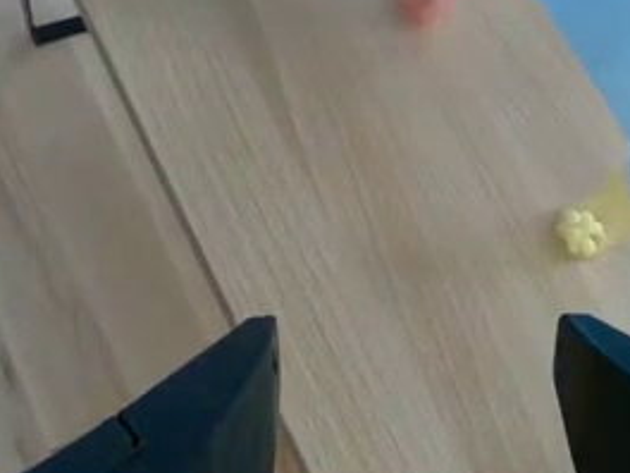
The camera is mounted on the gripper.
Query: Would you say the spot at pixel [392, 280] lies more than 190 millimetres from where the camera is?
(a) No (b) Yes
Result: b
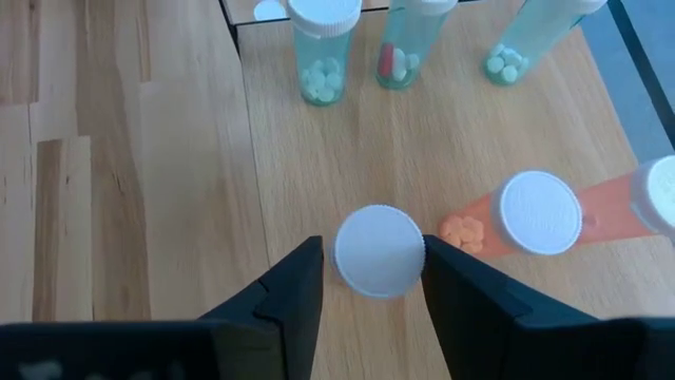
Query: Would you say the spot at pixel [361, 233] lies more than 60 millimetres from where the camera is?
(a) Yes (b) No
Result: a
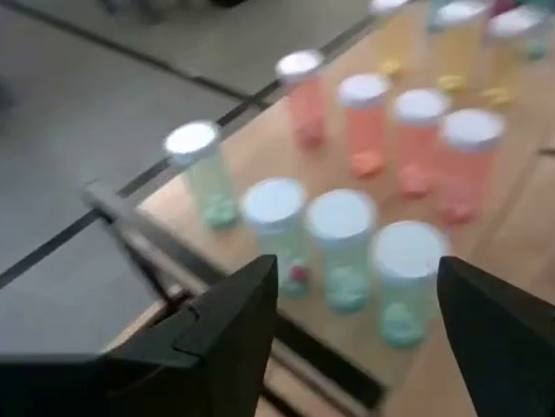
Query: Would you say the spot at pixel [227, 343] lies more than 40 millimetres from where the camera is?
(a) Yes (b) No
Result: a
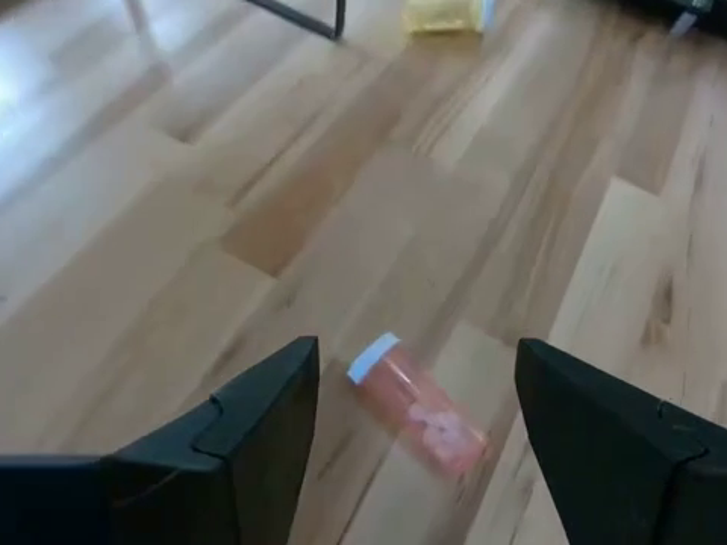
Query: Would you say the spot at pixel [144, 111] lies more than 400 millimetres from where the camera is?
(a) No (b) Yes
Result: a
